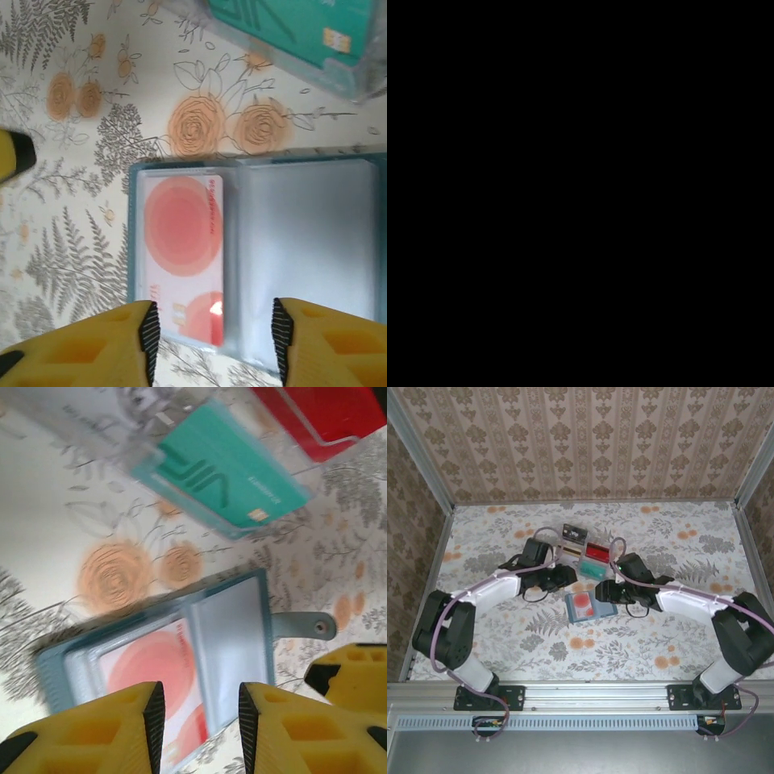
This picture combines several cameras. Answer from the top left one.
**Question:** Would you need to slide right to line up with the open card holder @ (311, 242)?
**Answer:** Yes.

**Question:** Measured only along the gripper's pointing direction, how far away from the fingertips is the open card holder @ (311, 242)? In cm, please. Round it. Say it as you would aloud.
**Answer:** Four centimetres.

